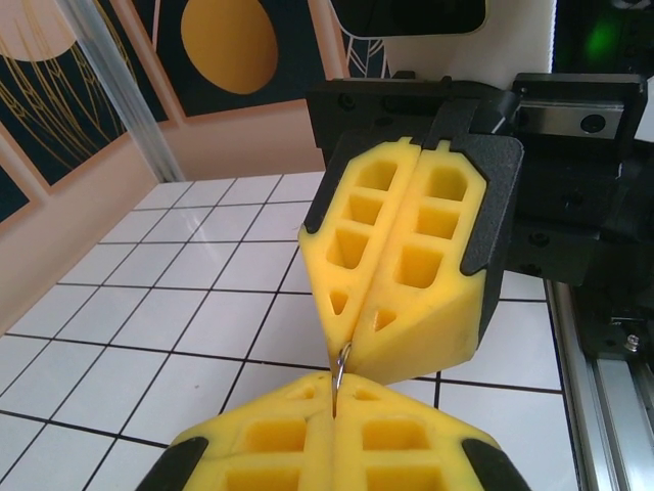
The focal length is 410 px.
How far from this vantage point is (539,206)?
13.4cm

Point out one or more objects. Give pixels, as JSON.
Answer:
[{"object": "keyring", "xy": [341, 363]}]

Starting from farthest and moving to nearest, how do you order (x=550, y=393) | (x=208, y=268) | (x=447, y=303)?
1. (x=208, y=268)
2. (x=550, y=393)
3. (x=447, y=303)

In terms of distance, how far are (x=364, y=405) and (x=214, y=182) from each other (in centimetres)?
76.5

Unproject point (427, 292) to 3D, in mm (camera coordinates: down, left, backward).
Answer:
(10, -24, -95)

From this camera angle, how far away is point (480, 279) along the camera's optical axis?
0.092 metres

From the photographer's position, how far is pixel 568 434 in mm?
303

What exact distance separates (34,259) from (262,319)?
0.434 m

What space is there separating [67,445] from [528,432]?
0.430m

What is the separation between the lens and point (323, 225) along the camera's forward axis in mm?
112

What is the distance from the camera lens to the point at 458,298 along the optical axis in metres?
0.092

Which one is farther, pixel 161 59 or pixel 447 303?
pixel 161 59

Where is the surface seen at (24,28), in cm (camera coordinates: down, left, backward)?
(-35.0, 48.0, -63.9)

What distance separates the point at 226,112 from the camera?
0.775 m

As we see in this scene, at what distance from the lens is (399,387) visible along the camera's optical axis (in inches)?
14.42

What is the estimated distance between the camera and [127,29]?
0.720 m

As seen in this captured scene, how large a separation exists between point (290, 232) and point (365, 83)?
1.526ft

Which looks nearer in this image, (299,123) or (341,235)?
(341,235)
